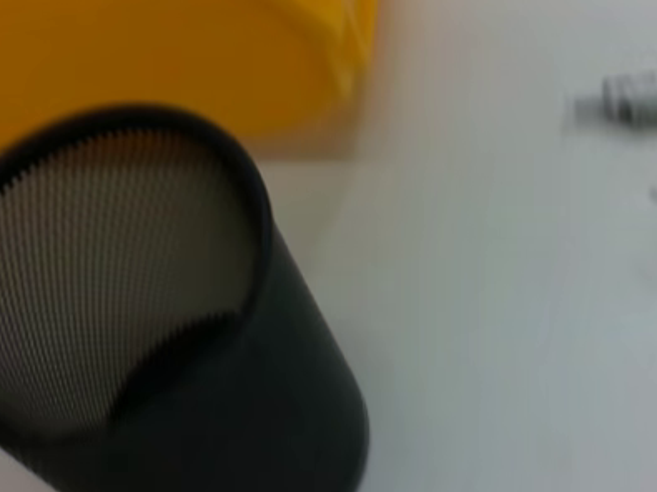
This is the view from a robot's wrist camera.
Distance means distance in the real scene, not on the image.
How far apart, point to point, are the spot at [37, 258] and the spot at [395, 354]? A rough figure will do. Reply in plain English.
The spot at [37, 258] and the spot at [395, 354] are 11 cm apart.

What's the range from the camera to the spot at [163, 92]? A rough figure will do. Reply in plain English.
The estimated depth of the spot at [163, 92] from the camera is 32 cm.

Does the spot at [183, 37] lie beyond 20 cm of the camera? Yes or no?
Yes

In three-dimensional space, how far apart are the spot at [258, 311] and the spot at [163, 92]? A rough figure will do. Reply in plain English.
Straight-line distance, the spot at [258, 311] to the spot at [163, 92]: 15 cm.

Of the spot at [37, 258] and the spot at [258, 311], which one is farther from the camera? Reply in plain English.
Between the spot at [37, 258] and the spot at [258, 311], the one that lies farther from the camera is the spot at [37, 258].

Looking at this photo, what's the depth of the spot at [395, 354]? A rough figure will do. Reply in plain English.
In this image, the depth of the spot at [395, 354] is roughly 30 cm.

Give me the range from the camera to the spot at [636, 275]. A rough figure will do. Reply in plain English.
Along the camera's viewing axis, the spot at [636, 275] is 29 cm out.

